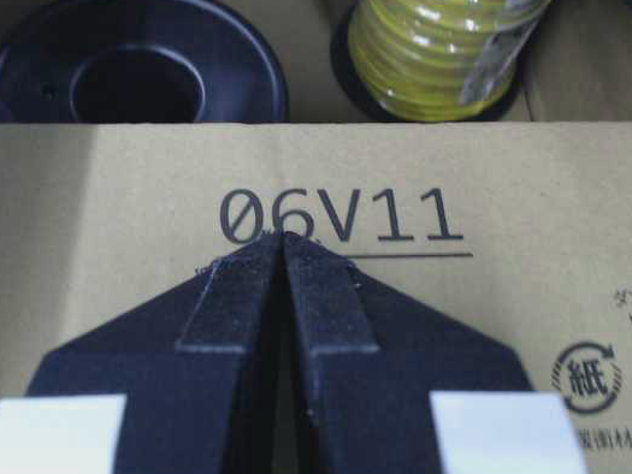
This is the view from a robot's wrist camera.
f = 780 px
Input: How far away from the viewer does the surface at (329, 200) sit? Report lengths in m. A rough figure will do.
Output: 0.18 meters.
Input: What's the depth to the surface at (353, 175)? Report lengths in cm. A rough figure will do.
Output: 18 centimeters.
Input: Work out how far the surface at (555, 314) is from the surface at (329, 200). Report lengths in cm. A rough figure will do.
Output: 5 centimeters.
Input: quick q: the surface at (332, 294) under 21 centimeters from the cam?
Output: Yes.
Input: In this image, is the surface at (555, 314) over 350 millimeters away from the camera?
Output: No.
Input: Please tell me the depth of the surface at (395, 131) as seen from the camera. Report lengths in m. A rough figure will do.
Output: 0.19 meters.
